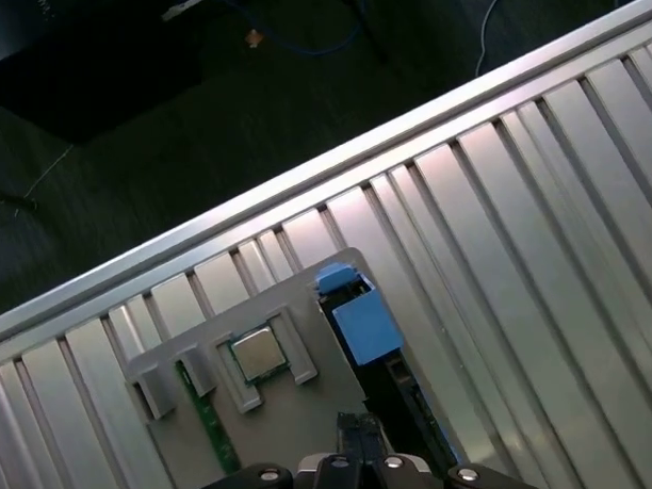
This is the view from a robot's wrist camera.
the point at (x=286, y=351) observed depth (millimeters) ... 314
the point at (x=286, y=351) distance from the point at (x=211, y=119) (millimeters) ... 999
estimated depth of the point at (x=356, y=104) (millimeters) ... 1149
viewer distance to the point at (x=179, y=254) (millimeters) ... 345
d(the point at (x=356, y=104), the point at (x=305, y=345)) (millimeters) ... 951
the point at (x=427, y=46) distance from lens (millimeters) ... 1165
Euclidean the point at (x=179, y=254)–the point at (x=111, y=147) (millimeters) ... 991
